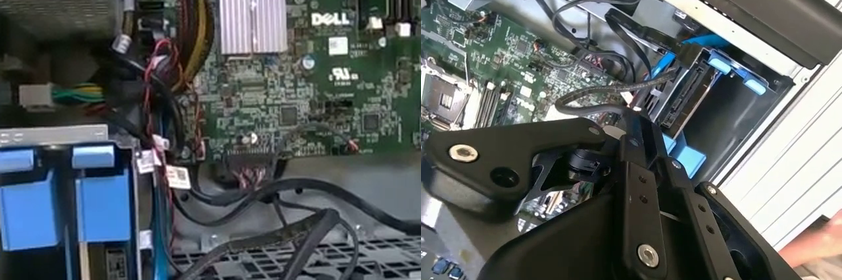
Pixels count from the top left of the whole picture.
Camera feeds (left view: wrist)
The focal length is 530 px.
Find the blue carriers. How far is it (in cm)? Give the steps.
Location: (47, 205)
Opposite edges: (18, 149), (31, 248)
Span in pixels = √((31 - 18)² + (248 - 149)²) = 100 px
Actual span ≈ 4.0 cm
Distance from the camera = focal length · actual span / span in pixels = 530 · 4.0 / 100 = 21.2 cm
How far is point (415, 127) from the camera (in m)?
0.368
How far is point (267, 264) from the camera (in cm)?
32.8
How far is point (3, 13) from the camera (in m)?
0.230
